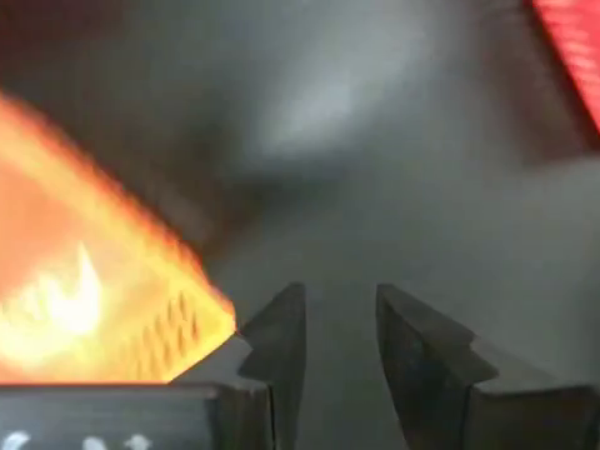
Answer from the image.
- I'd like the distance from the camera to the point at (115, 113). I need it in millimeters. A rough figure will do. Just the number.
= 176
- In this picture, how far from the camera is the point at (49, 89)? I need it in millimeters. A rough figure will do. Just the number.
= 169
- How far off is the point at (331, 233) from whoever took this picture? I need it in millimeters. A rough figure will do. Just the number.
= 210
- Estimate the distance from the camera to the point at (250, 90). I need it in millimeters. A rough figure will do. Just the number.
= 182
- How far away does the point at (479, 163) sit from the point where this was shot? I need it in millimeters. A rough figure will do. Just the number.
= 211
- How much distance lies between the point at (331, 233) and the point at (479, 163), point to point? I need it in millimeters. A rough figure will do. Just the number.
= 86
